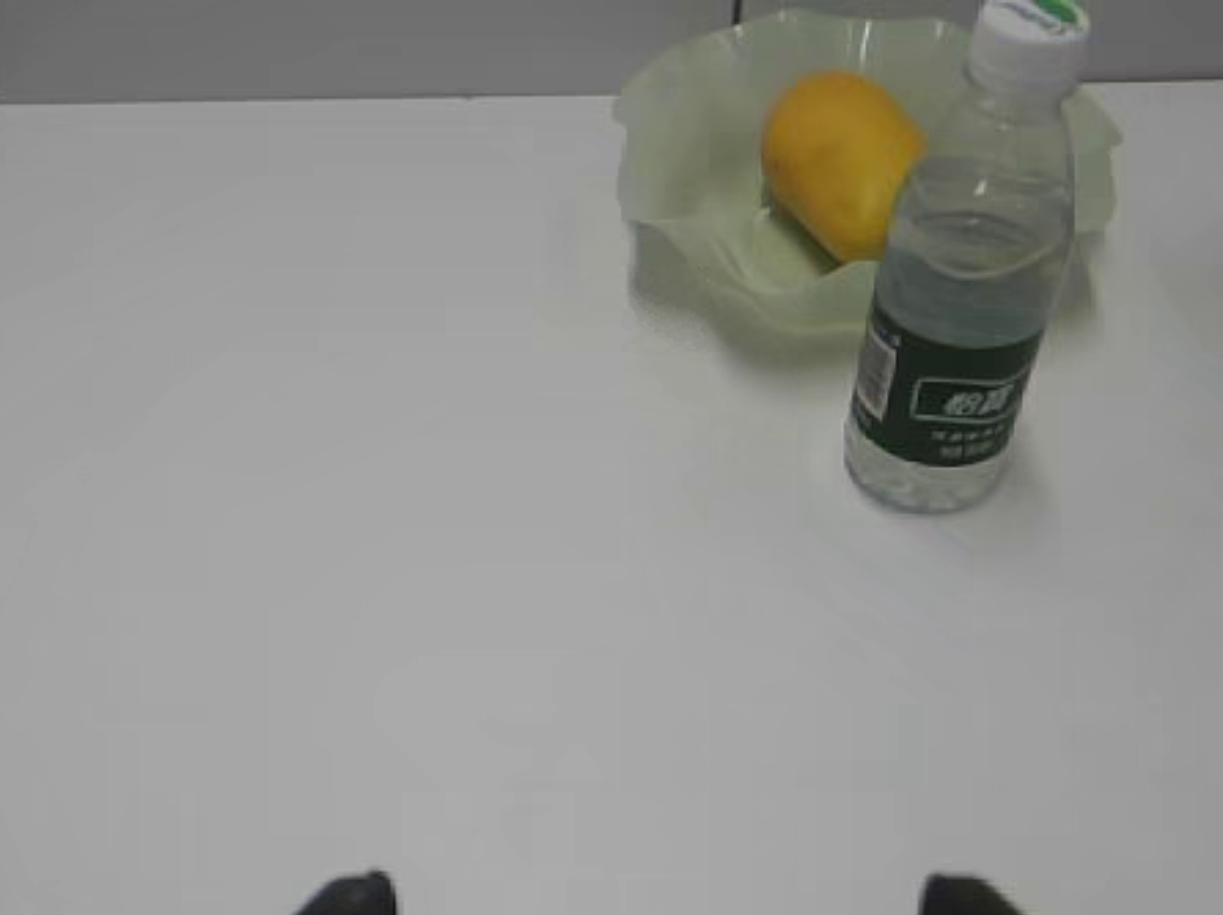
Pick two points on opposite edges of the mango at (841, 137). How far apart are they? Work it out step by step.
True size ≈ 7.5 cm
Endpoints: (803, 237), (865, 78)
Size in the image = √((865 − 803)² + (237 − 78)²) = 171 px
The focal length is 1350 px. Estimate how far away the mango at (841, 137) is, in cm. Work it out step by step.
Depth = focal length × true size / size in the image = 1350 × 7.5 / 171 = 59.2 cm
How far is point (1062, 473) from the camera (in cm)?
50.0
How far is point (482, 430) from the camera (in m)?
0.512
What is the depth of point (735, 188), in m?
0.616
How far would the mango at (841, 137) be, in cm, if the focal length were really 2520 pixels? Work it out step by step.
Depth = focal length × true size / size in the image = 2520 × 7.5 / 171 = 110.5 cm
